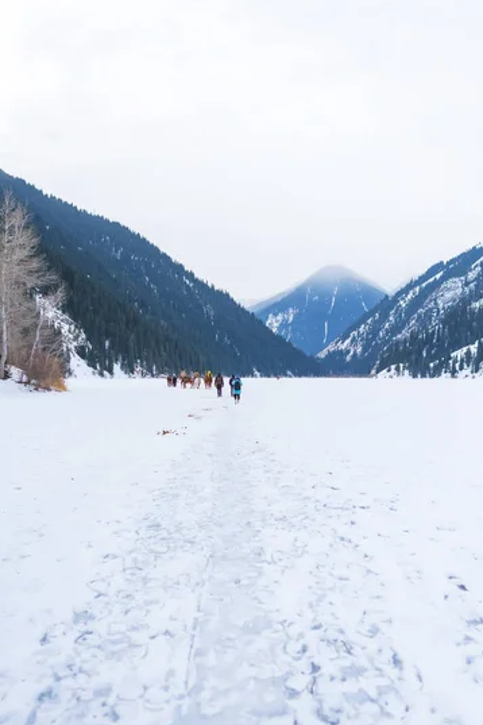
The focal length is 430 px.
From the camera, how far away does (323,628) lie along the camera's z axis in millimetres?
3450

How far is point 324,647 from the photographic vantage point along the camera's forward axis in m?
3.21

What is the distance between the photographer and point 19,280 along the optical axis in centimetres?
3239

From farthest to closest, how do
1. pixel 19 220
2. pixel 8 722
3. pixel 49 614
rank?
pixel 19 220 → pixel 49 614 → pixel 8 722

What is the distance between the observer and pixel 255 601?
12.6 ft

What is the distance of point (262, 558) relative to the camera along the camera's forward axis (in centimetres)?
477

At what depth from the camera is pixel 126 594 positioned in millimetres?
3959

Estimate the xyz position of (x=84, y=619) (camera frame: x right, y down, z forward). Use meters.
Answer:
(-1.33, 2.17, 3.56)

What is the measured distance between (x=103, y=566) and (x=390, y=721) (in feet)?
10.3

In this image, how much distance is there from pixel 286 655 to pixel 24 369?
3532 centimetres

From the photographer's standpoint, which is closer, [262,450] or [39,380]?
[262,450]

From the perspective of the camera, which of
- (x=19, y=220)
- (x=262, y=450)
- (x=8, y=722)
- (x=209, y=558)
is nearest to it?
(x=8, y=722)

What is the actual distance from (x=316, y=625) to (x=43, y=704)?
204cm

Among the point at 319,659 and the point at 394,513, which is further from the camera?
the point at 394,513

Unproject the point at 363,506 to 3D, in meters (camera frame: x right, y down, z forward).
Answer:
(1.89, 2.24, 6.62)

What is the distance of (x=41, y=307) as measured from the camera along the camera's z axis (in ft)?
131

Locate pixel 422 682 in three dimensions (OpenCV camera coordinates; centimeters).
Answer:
(121, 214, 282)

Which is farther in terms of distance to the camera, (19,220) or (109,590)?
(19,220)

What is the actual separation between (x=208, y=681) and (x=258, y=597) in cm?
117

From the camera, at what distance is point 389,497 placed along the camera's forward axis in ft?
23.1

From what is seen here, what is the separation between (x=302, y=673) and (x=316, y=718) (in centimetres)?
40

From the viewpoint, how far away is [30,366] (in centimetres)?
3409

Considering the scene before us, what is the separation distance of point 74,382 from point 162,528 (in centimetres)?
5740
